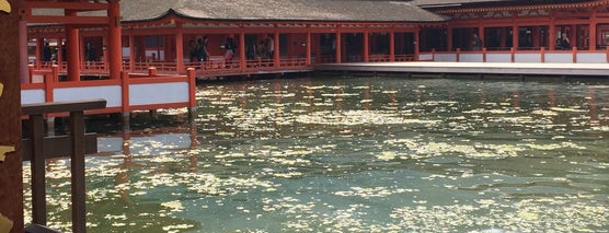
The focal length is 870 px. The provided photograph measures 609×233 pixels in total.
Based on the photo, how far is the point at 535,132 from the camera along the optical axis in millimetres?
17060

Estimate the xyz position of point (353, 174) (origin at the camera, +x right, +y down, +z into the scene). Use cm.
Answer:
(70, 84, 1258)

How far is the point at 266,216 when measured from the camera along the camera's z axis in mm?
9861

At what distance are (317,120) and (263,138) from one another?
129 inches

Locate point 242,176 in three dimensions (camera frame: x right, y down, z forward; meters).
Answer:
(-0.89, 0.86, 12.53)

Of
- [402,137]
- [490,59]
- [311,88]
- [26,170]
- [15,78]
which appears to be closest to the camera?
[15,78]

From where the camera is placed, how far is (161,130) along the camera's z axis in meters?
18.3

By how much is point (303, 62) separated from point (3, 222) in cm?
3805

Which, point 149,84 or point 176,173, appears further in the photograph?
point 149,84

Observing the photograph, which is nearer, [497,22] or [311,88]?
[311,88]

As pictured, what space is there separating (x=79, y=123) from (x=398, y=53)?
4258 centimetres

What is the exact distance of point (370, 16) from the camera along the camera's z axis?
4179 cm

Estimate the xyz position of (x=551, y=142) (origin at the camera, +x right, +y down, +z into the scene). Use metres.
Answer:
(4.40, 0.47, 15.59)

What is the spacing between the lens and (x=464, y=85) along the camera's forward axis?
31442mm

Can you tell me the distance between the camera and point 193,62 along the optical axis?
3623 cm

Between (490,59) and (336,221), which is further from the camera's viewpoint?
(490,59)

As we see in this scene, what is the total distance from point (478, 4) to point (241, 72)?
12.8 m

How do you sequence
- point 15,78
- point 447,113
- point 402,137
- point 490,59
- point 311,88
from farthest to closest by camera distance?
point 490,59
point 311,88
point 447,113
point 402,137
point 15,78

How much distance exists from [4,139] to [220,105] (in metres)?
20.7

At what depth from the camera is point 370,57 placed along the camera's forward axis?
44.1m

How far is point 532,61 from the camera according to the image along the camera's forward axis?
133ft

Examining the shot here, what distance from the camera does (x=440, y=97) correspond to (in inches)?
1031

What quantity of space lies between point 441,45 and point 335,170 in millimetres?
35188
